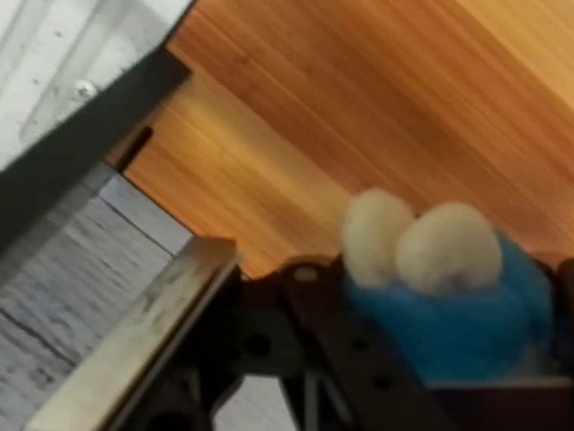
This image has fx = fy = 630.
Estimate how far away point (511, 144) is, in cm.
17.0
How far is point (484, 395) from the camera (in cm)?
9.4
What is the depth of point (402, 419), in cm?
7.9
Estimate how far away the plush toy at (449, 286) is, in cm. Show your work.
Physical size ≈ 4.0 cm
Edge pixels: (347, 286), (549, 286)
Size in the image = 549 − 347 = 202 px
Distance from the camera = focal length × physical size / size in the image = 630 × 4.0 / 202 = 12.5 cm
